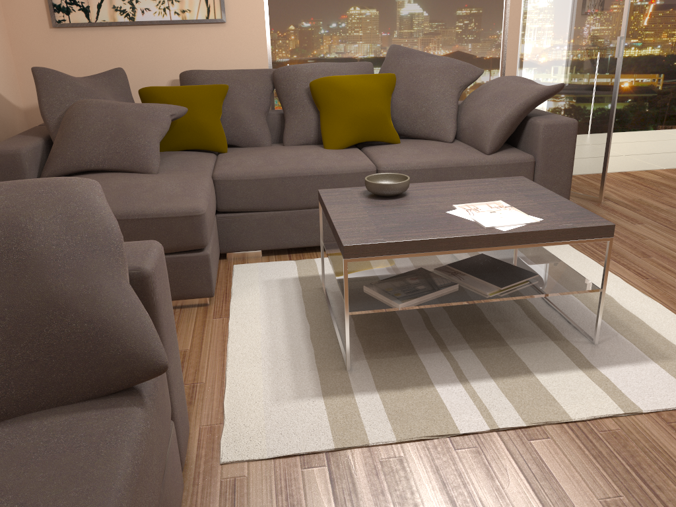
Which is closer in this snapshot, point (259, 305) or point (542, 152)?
point (259, 305)

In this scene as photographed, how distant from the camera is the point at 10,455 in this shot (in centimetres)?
113

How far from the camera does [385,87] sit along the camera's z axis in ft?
13.5

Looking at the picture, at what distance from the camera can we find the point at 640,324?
8.90ft

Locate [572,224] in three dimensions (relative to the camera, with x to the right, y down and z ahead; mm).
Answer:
(948, -116, 2365)

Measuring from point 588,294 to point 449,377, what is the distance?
112cm

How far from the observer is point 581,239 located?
2.36 meters

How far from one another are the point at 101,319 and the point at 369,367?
1.32 metres

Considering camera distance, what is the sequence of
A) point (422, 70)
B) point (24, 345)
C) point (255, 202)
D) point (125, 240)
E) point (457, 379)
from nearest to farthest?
point (24, 345), point (457, 379), point (125, 240), point (255, 202), point (422, 70)

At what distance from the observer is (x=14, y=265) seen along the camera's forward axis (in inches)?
51.2

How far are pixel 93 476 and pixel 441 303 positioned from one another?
1.57 m

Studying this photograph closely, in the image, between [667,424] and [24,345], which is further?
[667,424]

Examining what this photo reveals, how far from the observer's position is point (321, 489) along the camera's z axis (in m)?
1.81

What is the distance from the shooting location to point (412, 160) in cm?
365

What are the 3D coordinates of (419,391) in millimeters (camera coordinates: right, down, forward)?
(316, 535, 2266)

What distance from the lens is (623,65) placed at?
848 centimetres

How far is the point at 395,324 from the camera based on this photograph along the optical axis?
2788 mm

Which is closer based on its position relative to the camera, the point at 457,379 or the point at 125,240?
the point at 457,379

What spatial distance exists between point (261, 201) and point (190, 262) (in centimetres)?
75

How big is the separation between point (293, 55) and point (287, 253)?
1.86 m

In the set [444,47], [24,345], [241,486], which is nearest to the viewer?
[24,345]

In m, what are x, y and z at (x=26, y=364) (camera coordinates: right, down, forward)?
(-0.67, 0.24, 1.26)

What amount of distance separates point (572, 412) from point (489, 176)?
1.90 meters
